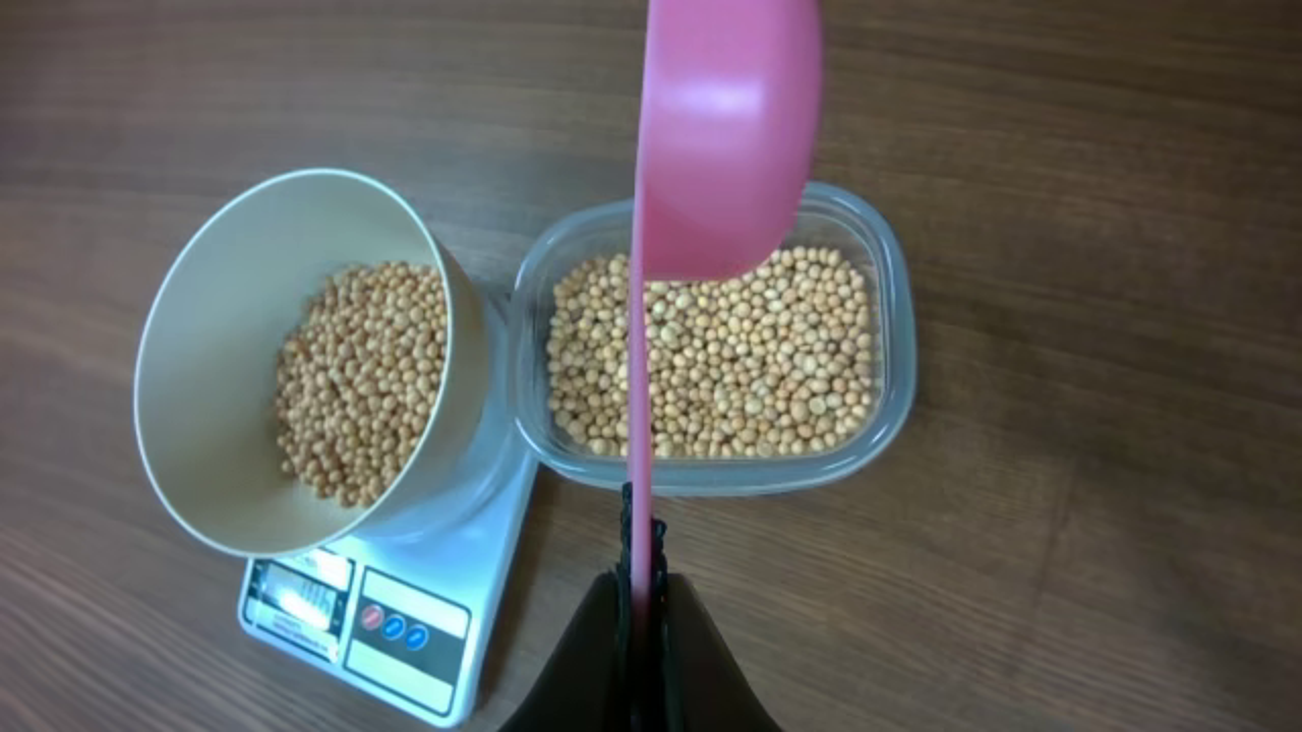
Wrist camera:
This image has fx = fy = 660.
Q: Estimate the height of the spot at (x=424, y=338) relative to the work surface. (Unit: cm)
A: ~5.4 cm
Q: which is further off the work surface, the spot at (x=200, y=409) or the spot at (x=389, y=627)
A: the spot at (x=200, y=409)
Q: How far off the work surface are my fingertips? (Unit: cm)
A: ~22.1 cm
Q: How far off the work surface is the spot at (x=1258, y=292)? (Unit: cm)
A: ~0.0 cm
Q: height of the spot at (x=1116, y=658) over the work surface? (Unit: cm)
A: ~0.0 cm
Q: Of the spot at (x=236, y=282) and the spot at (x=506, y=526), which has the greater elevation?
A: the spot at (x=236, y=282)
